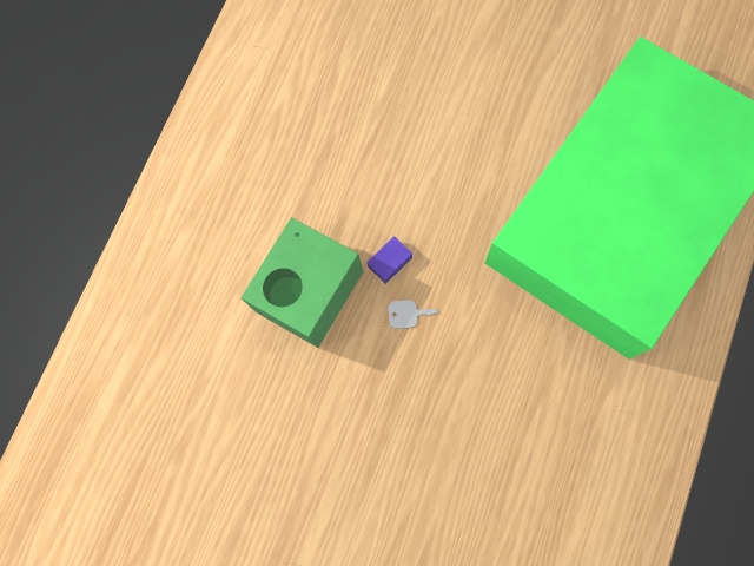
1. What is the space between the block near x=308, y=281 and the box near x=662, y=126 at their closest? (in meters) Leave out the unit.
0.11
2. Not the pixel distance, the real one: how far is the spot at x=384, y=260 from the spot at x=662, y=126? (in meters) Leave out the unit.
0.27
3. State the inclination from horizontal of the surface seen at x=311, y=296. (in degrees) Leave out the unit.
0
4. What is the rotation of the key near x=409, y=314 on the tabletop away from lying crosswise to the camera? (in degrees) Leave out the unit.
4
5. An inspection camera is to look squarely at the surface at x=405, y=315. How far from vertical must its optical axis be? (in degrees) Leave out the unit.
0
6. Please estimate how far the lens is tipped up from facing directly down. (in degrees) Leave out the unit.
14
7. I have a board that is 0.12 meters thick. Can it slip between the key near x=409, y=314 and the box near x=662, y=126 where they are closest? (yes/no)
No
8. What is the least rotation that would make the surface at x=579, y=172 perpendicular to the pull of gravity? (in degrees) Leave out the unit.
0
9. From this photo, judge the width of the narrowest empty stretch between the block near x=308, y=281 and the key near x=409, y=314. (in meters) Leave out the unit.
0.04
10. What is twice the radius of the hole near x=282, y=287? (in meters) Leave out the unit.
0.03
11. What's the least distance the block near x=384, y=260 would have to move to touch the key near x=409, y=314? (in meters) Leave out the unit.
0.02
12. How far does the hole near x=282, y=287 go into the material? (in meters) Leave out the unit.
0.03
